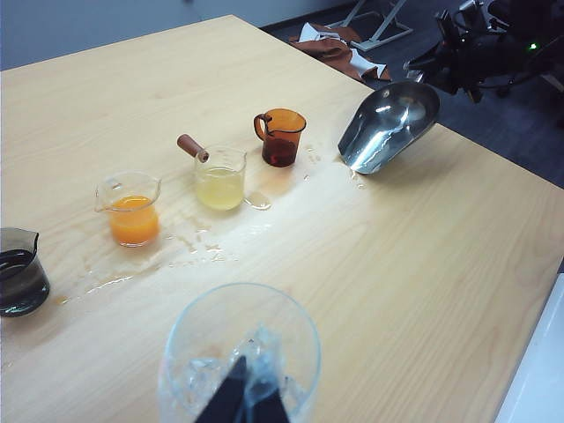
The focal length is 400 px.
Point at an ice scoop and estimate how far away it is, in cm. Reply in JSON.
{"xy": [389, 126], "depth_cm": 60.2}
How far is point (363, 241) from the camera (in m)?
0.49
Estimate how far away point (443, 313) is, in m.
0.44
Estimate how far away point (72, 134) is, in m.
0.55
